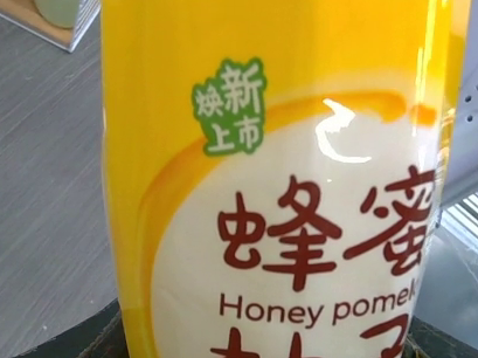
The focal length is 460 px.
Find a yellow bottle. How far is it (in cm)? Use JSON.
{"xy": [283, 77], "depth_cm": 6.1}
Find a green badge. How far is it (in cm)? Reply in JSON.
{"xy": [228, 103], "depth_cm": 6.3}
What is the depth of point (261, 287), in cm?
7.2
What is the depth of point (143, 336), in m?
0.082
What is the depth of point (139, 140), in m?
0.070
